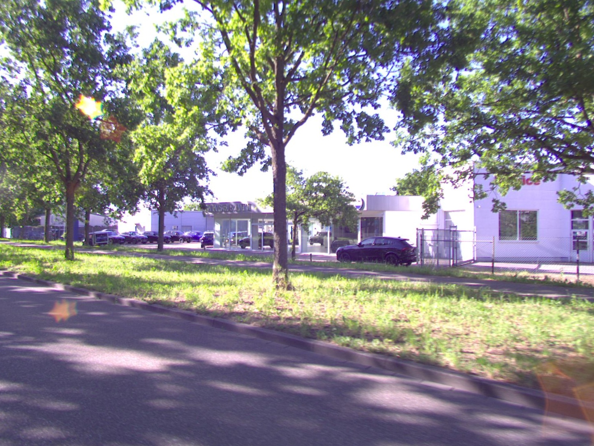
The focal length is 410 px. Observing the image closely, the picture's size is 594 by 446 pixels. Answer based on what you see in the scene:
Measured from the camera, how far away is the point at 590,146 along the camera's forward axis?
14018mm

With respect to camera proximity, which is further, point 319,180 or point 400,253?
point 400,253

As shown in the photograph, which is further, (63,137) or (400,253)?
(400,253)

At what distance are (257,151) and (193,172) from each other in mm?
13119

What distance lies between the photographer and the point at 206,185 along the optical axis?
26.6 meters

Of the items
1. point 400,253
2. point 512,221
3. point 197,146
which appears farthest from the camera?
point 512,221

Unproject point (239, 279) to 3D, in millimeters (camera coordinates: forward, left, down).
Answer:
(11425, 1633, 1532)

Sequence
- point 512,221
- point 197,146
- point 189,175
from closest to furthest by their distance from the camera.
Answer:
point 197,146
point 189,175
point 512,221

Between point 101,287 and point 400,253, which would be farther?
point 400,253

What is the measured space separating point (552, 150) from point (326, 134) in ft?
23.9

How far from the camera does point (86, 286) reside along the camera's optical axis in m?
10.3

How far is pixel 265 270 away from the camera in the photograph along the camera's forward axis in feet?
46.6

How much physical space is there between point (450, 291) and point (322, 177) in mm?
10307

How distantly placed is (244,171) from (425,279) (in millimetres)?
6222

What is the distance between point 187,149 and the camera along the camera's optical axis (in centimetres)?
1054

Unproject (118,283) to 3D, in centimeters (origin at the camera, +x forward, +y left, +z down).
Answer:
(1073, 479, 158)

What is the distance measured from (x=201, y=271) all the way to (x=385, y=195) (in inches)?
1005

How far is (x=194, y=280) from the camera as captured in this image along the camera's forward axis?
11.1 meters

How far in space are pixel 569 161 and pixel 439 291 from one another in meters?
8.68

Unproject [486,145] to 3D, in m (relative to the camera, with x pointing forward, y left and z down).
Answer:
(13.71, -6.23, -2.48)

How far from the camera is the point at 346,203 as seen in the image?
17.8 metres

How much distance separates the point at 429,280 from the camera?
453 inches

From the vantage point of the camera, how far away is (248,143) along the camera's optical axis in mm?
11984
